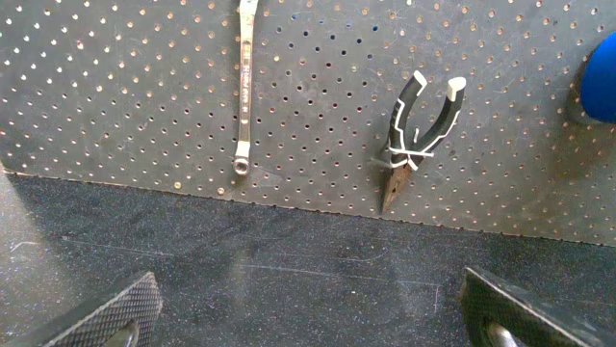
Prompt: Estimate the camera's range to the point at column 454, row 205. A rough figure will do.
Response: 379 mm, roughly.

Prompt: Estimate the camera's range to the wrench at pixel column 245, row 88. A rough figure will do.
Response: 322 mm, roughly.

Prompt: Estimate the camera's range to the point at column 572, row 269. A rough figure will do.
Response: 358 mm, roughly.

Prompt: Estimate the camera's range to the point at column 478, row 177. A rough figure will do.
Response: 360 mm, roughly.

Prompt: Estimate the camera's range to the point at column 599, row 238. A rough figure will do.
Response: 385 mm, roughly.

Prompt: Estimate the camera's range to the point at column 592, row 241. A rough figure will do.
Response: 389 mm, roughly.

